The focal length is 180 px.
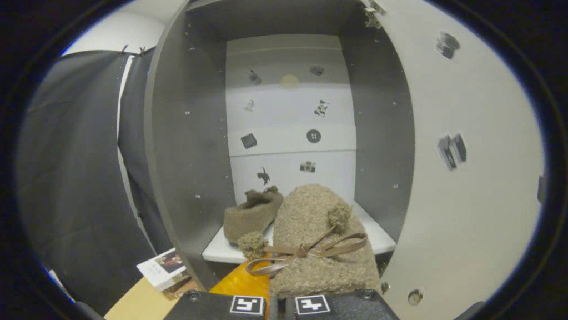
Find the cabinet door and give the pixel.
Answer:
[472, 158]

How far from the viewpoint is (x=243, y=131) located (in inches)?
18.58

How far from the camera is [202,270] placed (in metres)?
0.23

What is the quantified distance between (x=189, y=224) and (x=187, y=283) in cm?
43.2

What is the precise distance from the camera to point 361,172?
0.43 meters

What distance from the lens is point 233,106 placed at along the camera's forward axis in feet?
1.54

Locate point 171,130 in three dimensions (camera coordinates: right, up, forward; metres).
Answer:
(-0.165, 0.055, 0.224)

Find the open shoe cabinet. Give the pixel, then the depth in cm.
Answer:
(183,141), 25.6 cm

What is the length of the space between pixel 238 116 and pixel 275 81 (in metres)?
0.16

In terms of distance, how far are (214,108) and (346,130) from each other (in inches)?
13.61

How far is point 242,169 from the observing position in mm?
480

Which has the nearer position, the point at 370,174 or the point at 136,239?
the point at 370,174

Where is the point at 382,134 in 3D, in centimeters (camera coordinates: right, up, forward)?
(19.3, 6.1, 31.0)

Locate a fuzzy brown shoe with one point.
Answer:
(316,236)

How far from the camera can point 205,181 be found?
0.32 metres

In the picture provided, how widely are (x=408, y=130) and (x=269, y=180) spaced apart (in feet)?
1.21

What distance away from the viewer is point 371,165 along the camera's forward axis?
1.224ft

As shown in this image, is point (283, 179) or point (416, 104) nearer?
point (416, 104)

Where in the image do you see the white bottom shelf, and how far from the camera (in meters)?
[219, 250], 0.255 meters

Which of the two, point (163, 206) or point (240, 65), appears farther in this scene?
point (240, 65)

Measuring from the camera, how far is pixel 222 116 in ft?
1.45
